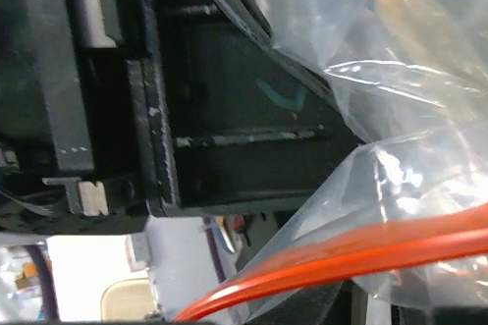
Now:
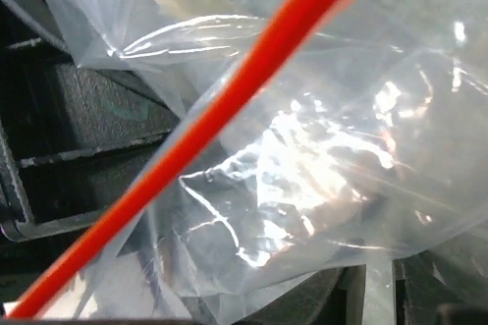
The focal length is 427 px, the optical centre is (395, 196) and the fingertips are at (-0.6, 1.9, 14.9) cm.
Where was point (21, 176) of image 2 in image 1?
[175, 156]
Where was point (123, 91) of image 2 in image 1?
[283, 76]
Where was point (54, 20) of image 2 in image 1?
out of view
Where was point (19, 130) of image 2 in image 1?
[175, 102]
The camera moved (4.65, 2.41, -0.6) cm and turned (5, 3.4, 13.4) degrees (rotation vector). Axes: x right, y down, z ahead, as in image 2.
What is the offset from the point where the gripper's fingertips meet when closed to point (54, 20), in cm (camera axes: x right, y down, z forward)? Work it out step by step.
In image 1: out of view, so can't triangulate
Depth by eye ≈ 14.4 cm
Right of the camera ≈ -11.7 cm
Down from the camera ≈ -6.0 cm
From the fingertips = (right, down, depth) − fingertips = (-11.7, -6.0, 14.4) − (-0.6, 1.9, 14.9) = (-11.1, -7.9, -0.5) cm
Would the fingertips close on that exact spot? no
